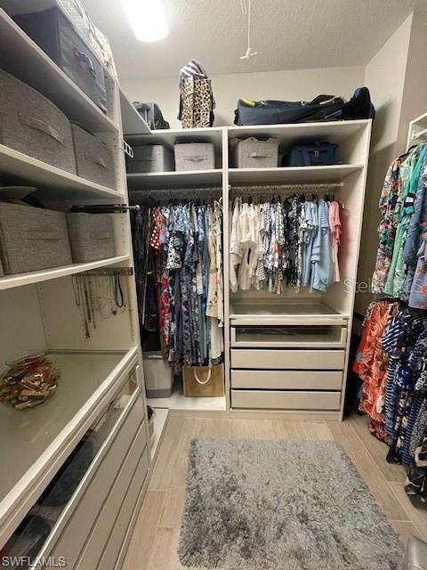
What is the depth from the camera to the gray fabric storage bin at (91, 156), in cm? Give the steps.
Edges: (72, 123), (115, 188)
Real size across the line of sight ≈ 32.8 cm
Size in the image = √((115 - 72)² + (188 - 123)²) = 78 px
Focal length ≈ 240 px
Distance = focal length × real size / size in the image = 240 × 32.8 / 78 = 100.9 cm
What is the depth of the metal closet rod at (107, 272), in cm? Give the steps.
Edges: (82, 272), (133, 271)
Real size across the line of sight ≈ 27.3 cm
Size in the image = √((133 - 82)² + (272 - 271)²) = 51 px
Distance = focal length × real size / size in the image = 240 × 27.3 / 51 = 128.5 cm
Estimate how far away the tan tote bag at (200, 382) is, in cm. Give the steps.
Edges: (182, 380), (224, 380)
Real size across the line of sight ≈ 35.6 cm
Size in the image = 224 - 182 = 42 px
Distance = focal length × real size / size in the image = 240 × 35.6 / 42 = 203.4 cm
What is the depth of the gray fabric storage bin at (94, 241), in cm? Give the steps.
Edges: (90, 213), (90, 262)
Real size across the line of sight ≈ 20.2 cm
Size in the image = 262 - 213 = 49 px
Distance = focal length × real size / size in the image = 240 × 20.2 / 49 = 98.9 cm
